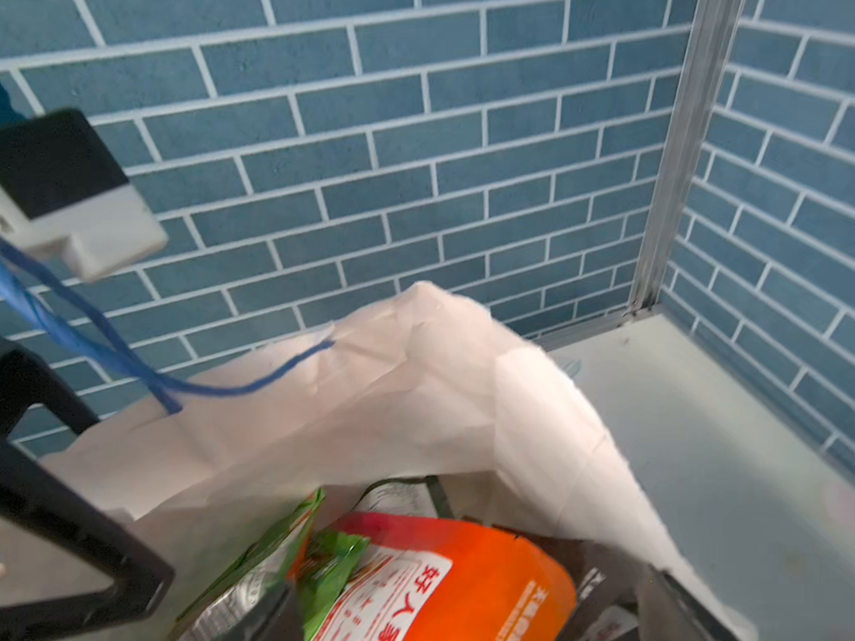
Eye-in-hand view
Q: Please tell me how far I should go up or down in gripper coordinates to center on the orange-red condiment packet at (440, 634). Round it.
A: down by 0.09 m
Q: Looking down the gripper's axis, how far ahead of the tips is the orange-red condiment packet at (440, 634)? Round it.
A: around 0.04 m
